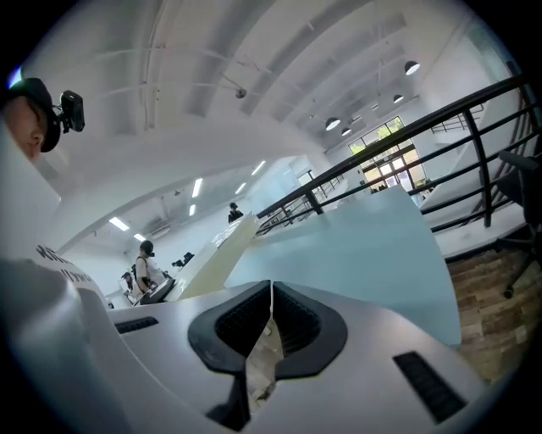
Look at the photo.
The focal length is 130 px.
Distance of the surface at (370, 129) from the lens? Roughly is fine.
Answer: 4.35 metres
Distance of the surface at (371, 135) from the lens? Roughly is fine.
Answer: 4.51 metres
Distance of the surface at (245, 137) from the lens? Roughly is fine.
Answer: 2.87 metres
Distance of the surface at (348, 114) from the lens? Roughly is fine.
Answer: 4.12 metres
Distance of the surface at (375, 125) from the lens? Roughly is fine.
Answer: 4.11 metres
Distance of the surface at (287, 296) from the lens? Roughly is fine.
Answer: 0.08 metres
